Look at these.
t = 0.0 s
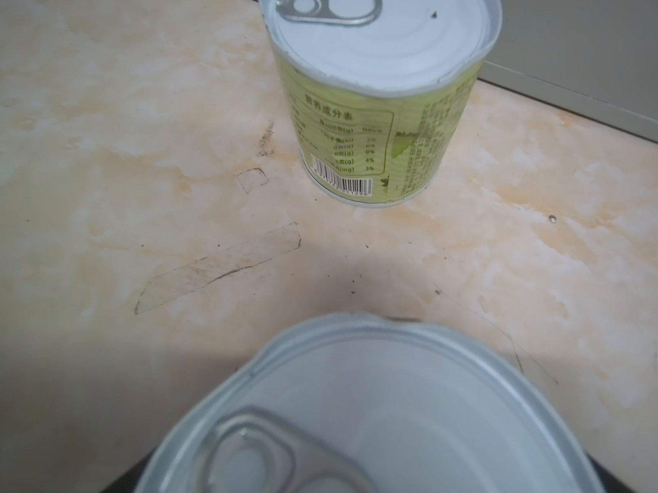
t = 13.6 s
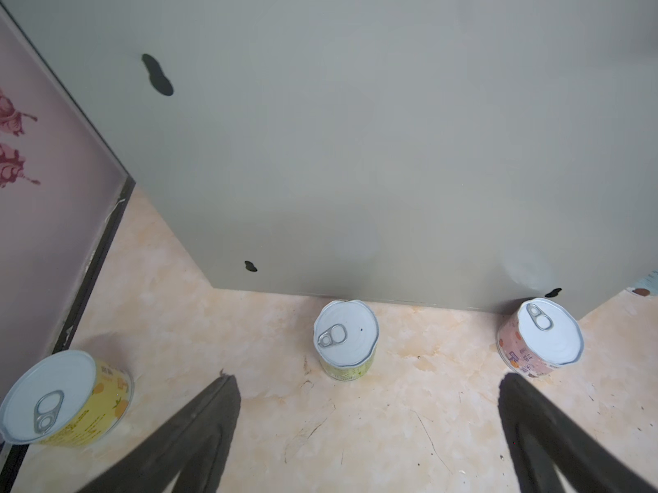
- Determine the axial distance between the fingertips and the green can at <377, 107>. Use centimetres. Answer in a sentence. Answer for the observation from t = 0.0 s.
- Looking down the gripper's axis, the fingertips are behind the green can at <377, 107> by 2.4 cm.
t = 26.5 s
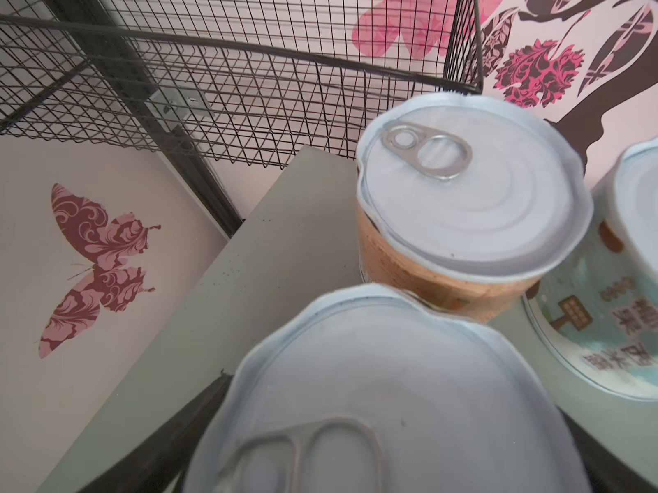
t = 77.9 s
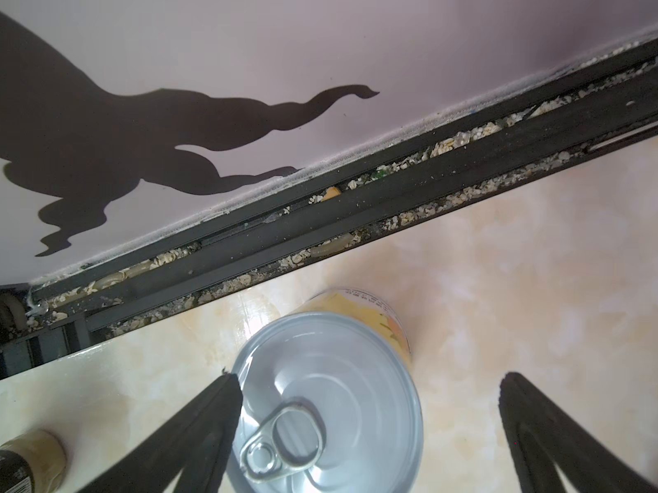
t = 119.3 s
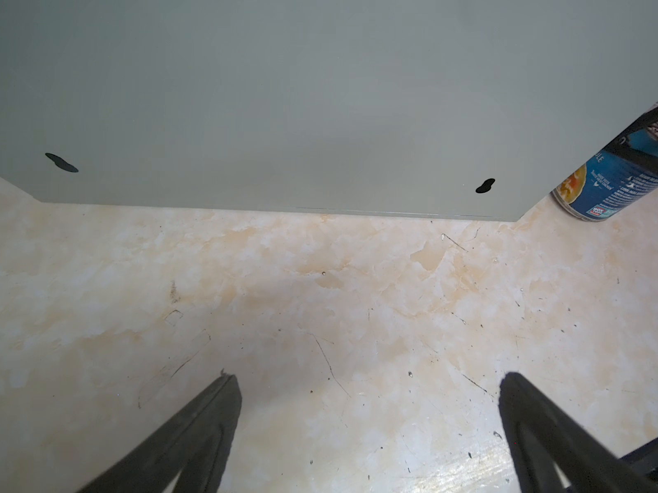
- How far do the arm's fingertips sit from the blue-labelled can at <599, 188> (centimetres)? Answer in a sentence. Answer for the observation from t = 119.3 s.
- The Euclidean distance from the gripper fingertips to the blue-labelled can at <599, 188> is 34.9 cm.
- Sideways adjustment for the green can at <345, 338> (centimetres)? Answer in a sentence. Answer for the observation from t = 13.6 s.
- The horizontal offset in the image from the tool tip to the green can at <345, 338> is 2.0 cm to the left.
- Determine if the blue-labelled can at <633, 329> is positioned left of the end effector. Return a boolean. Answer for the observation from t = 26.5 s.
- False
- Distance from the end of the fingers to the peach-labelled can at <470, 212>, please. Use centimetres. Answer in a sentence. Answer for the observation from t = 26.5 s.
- Measured at the fingertips, my distance to the peach-labelled can at <470, 212> is 6.6 cm.
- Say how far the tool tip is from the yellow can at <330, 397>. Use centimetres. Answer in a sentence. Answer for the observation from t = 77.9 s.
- Measured at the fingertips, my distance to the yellow can at <330, 397> is 1.4 cm.
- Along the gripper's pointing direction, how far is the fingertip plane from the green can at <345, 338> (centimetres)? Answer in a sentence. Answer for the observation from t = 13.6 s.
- Projected onto the approach axis, the distance from the fingertips to the green can at <345, 338> comes to 16.5 cm.
